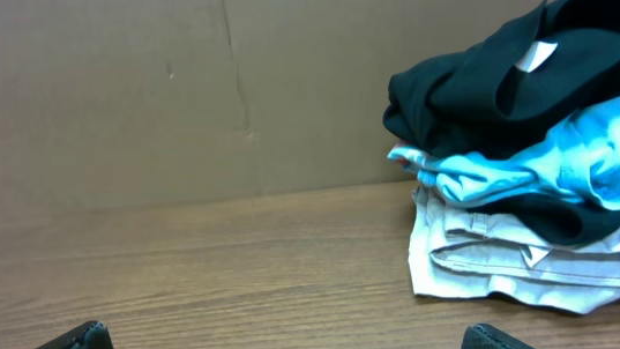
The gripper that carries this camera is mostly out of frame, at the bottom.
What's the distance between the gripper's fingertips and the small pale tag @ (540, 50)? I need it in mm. Roughly 335 mm.
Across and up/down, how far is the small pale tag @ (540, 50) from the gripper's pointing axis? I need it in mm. Right 207 mm and up 61 mm.
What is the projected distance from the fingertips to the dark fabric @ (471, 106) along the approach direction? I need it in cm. Roughly 24.3 cm.
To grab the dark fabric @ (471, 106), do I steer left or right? Right.
